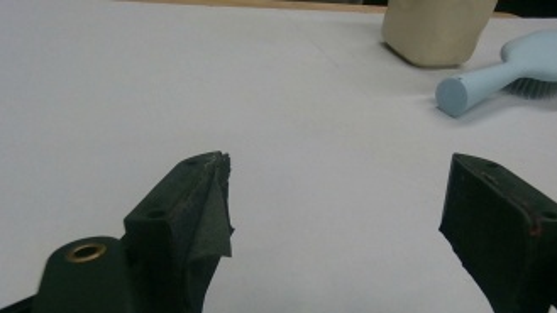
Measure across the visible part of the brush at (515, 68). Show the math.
Actual size: about 5.2 cm
Edge pixels: (509, 43), (522, 96)
Apparent size = sqrt((522 - 509)^2 + (96 - 43)^2) = 55 px
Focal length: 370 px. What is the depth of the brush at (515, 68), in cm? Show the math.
Depth = focal length * actual size / apparent size = 370 * 5.2 / 55 = 35.0 cm
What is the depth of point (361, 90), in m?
0.302
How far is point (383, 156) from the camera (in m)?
0.235
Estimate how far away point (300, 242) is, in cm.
16.9
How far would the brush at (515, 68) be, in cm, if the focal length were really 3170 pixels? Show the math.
Depth = focal length * actual size / apparent size = 3170 * 5.2 / 55 = 299.7 cm
